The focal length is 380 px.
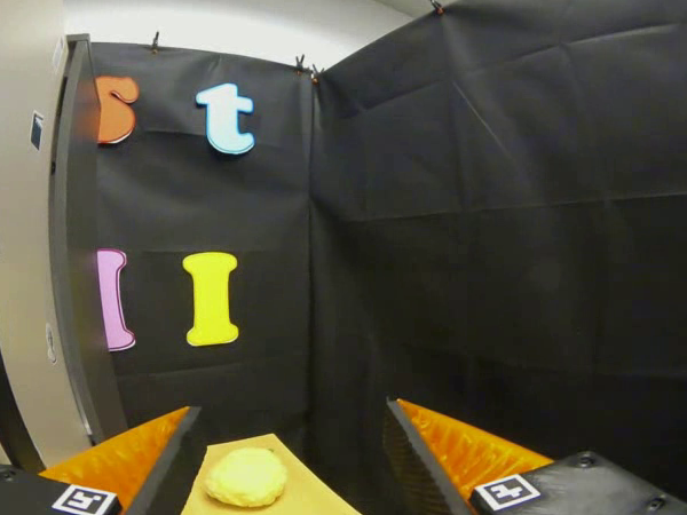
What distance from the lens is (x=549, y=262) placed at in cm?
58.0

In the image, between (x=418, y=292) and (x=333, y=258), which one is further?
(x=333, y=258)

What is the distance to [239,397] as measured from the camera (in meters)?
1.00

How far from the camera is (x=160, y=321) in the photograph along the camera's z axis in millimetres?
867

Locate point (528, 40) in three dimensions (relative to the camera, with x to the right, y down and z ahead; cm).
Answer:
(40.4, -48.6, 55.1)

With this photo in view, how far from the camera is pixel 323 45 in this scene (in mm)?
1446

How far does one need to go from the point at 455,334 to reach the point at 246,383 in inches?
25.24

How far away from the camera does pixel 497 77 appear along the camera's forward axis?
630 mm

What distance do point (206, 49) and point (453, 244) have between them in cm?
106.0

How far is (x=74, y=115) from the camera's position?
12.85 inches

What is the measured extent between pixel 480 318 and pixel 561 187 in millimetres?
325

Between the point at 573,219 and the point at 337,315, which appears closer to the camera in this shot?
the point at 573,219

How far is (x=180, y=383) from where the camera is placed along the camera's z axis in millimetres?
889

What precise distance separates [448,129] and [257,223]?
2.040 feet

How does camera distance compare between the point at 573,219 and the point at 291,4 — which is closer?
the point at 573,219

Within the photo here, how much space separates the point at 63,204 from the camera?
312 millimetres

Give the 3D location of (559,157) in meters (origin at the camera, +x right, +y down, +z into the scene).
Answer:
(0.396, -0.194, 0.552)

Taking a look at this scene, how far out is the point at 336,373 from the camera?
3.463 ft

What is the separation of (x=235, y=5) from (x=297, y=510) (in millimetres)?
1928

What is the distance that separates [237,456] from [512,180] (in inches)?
32.02

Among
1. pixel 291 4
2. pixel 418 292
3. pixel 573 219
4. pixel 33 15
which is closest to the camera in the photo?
pixel 33 15

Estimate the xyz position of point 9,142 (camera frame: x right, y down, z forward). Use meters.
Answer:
(-0.248, -0.099, 0.175)

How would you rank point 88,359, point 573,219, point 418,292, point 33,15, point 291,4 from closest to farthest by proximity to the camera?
point 33,15
point 88,359
point 573,219
point 418,292
point 291,4
